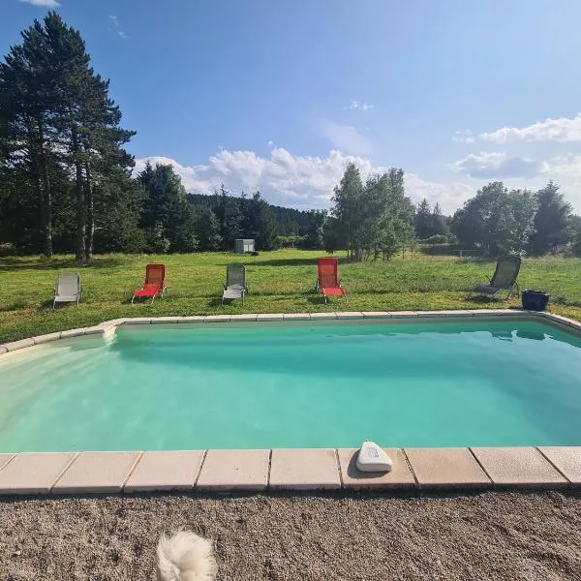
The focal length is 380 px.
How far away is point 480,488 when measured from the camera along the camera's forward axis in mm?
2637

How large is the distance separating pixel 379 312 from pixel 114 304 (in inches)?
248

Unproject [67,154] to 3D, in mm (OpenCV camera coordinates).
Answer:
(-11258, -6862, 19250)

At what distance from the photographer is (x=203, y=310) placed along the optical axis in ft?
28.2

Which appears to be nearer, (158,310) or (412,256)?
(158,310)

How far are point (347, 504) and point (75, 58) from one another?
23459 mm

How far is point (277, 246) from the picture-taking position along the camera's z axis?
42.6 meters

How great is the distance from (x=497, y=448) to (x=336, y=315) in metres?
4.91

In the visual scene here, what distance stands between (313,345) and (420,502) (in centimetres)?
476

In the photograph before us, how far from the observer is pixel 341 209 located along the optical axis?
24484mm

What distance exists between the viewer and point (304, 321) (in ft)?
25.5

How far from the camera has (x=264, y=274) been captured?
51.3 feet

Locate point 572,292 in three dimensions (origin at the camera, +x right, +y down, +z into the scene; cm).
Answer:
(792, 7, 1071)

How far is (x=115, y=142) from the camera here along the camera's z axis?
20.9 m

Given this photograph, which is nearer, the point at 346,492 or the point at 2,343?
the point at 346,492

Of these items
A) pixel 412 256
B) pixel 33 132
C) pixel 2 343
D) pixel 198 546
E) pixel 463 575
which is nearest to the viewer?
pixel 198 546

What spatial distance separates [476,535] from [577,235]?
126 feet

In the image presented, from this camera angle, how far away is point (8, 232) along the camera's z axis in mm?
25812

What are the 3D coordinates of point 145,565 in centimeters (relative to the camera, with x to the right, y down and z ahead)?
(-79, 150, 208)

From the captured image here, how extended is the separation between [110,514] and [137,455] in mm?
585

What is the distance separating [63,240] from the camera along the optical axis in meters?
27.2

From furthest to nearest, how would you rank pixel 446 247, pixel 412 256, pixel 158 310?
pixel 446 247, pixel 412 256, pixel 158 310

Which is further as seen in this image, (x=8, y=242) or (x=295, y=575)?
(x=8, y=242)
